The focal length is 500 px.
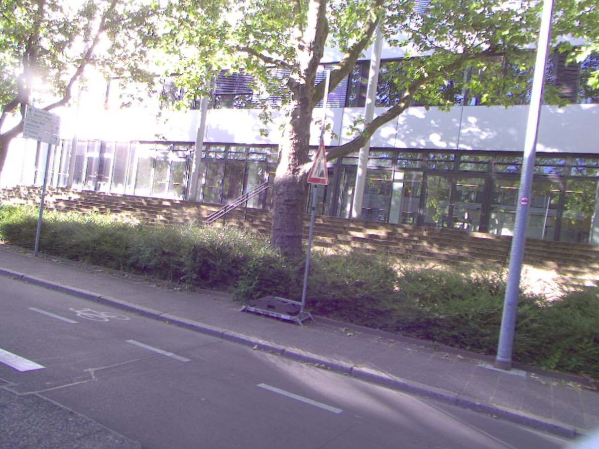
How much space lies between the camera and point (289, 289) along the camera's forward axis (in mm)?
9011

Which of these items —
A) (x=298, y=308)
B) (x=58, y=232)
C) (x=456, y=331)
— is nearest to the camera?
(x=456, y=331)

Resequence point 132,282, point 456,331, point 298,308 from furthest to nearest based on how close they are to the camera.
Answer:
point 132,282 > point 298,308 > point 456,331

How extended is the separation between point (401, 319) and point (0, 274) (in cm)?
783

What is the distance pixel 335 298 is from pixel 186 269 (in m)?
3.23

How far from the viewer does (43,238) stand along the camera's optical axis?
11.9m

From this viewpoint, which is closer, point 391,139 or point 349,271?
point 349,271

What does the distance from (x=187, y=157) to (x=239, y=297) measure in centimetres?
1863

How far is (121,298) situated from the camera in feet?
27.9

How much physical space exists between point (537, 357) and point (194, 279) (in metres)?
6.04

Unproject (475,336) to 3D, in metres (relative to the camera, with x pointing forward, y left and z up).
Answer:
(7.77, -2.60, -1.63)

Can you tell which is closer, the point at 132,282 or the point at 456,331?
the point at 456,331

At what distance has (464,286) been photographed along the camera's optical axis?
355 inches

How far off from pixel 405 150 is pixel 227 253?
13750mm

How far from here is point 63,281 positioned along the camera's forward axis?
30.4 ft

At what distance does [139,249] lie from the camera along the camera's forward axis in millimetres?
10615

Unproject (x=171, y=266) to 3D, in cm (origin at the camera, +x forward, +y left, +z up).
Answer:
(1020, 269, -85)

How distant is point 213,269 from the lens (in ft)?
32.6

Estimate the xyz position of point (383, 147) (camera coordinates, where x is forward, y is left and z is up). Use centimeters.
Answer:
(2176, -355, 319)

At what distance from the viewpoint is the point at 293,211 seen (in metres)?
9.79

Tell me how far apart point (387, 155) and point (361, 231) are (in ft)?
35.1

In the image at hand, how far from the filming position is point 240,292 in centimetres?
931

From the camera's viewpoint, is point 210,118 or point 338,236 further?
point 210,118
